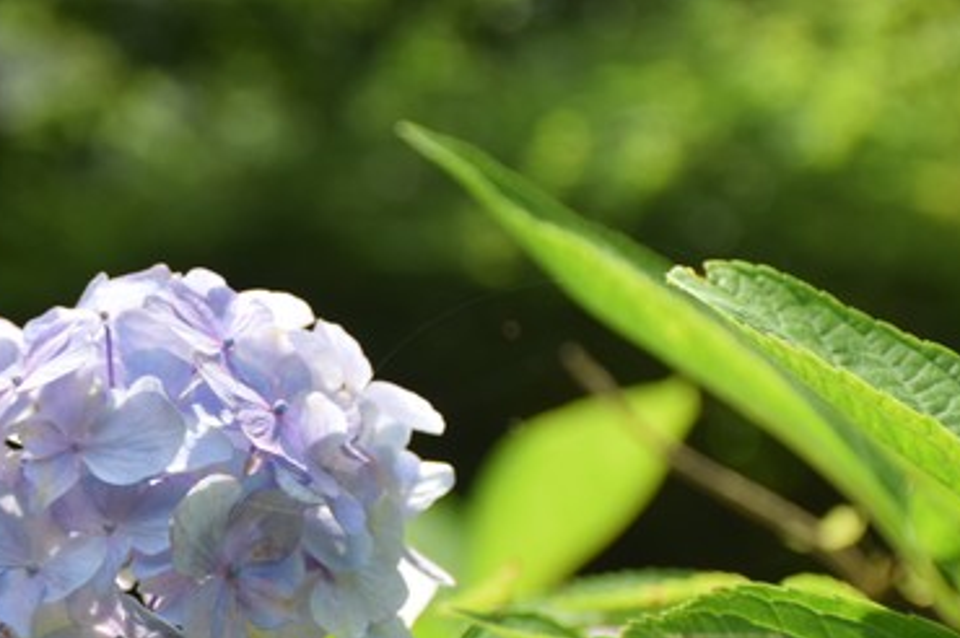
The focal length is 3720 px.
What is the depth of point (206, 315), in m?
0.83
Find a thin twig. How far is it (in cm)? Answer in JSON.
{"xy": [735, 486], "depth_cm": 111.1}
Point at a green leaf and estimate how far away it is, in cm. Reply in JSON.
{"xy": [675, 328], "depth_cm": 95.8}
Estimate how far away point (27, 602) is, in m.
0.80
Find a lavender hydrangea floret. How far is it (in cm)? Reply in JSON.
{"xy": [136, 548], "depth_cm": 79.6}
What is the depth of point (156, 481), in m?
0.80
